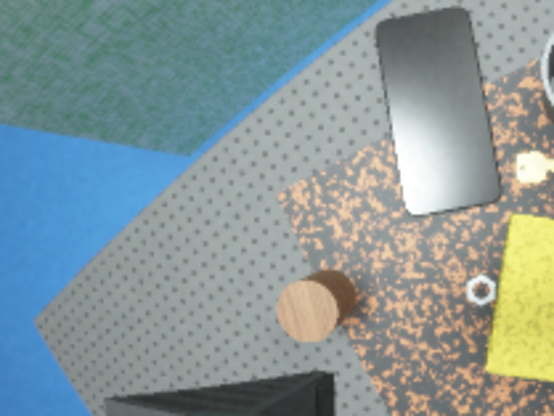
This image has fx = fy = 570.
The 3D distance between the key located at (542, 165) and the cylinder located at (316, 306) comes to 18 cm.
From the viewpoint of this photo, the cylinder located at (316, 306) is 36 cm away.
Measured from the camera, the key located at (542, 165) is 36 cm away.
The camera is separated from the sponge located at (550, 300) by 34 cm.
